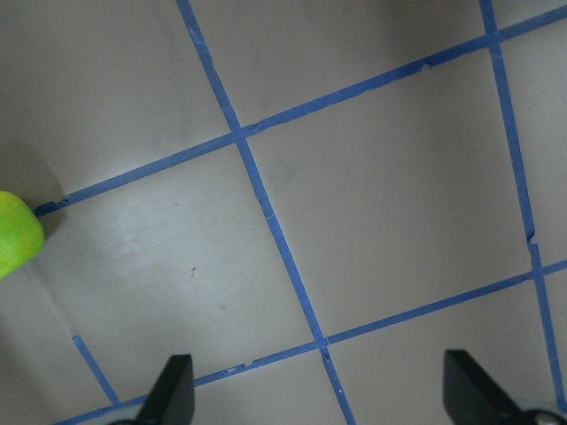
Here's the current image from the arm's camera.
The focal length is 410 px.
Question: Camera-wise, the spot at pixel <155, 214> or the spot at pixel <260, 404>, which is closer?
[A] the spot at pixel <155, 214>
[B] the spot at pixel <260, 404>
Answer: [A]

Question: Distance of the spot at pixel <337, 286> from the lens?
[A] 30 in
[B] 53 in
[C] 17 in
[D] 95 in
Answer: [C]

Question: Could you tell me how far apart the spot at pixel <337, 286> and the spot at pixel <22, 189> really are?
[A] 22 in
[B] 13 in
[C] 37 in
Answer: [B]

Question: How far would I have to move to get from the spot at pixel <155, 214> to the spot at pixel <166, 48> in a straight line?
[A] 9 in
[B] 6 in
[C] 3 in
[D] 4 in
Answer: [B]

Question: Can you tell me whether the spot at pixel <270, 70> or the spot at pixel <22, 382> is closer to the camera?
[A] the spot at pixel <22, 382>
[B] the spot at pixel <270, 70>
Answer: [B]

Question: Checking: how far is the spot at pixel <166, 48> from my camera right now?
[A] 30 in
[B] 14 in
[C] 6 in
Answer: [B]

